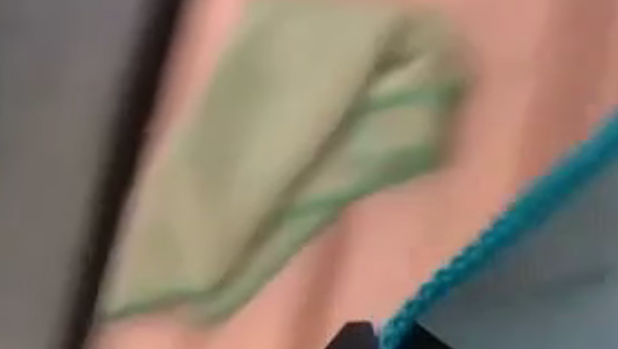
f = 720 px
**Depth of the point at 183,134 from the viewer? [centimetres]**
I'd estimate 46 cm.

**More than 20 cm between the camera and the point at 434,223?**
yes

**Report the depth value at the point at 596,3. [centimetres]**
Maybe 36 cm.

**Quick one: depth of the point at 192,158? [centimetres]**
Around 46 cm.

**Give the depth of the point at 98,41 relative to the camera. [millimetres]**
Estimated at 2500 mm.

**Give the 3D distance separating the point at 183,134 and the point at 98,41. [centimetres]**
218 cm or so.

